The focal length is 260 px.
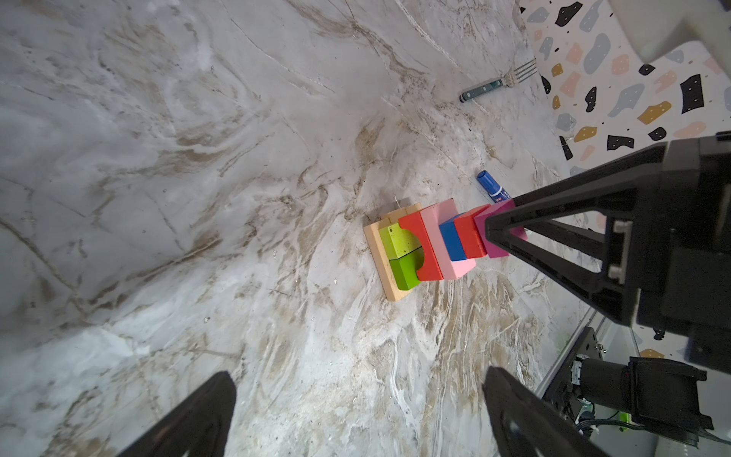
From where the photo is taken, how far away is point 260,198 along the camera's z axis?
0.701 feet

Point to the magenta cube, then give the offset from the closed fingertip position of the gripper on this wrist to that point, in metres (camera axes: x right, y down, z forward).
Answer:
(493,250), offset (0.092, -0.044, 0.086)

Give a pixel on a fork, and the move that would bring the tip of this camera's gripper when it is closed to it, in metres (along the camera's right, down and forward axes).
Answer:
[498,85], offset (0.226, -0.292, 0.335)

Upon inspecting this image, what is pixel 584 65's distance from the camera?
53.8 cm

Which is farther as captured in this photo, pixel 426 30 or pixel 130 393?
pixel 426 30

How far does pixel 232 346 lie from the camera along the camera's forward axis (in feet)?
0.622

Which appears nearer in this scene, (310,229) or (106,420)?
(106,420)

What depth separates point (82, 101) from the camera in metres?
0.166

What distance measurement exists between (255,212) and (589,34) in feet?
2.372

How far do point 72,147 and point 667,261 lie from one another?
313 mm

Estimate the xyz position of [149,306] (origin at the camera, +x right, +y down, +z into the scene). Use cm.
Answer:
(-13.9, 4.0, 16.9)

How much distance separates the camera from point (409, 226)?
236 millimetres

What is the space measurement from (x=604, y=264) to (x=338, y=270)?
0.183 meters

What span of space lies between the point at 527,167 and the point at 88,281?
0.567m

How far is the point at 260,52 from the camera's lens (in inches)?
9.10

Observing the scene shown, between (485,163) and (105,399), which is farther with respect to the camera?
(485,163)

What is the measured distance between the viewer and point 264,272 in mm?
208

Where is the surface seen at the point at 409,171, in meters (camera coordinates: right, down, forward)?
(0.056, -0.075, 0.307)

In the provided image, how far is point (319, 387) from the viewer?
0.218 meters

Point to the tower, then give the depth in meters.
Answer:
(427, 241), 0.220 meters
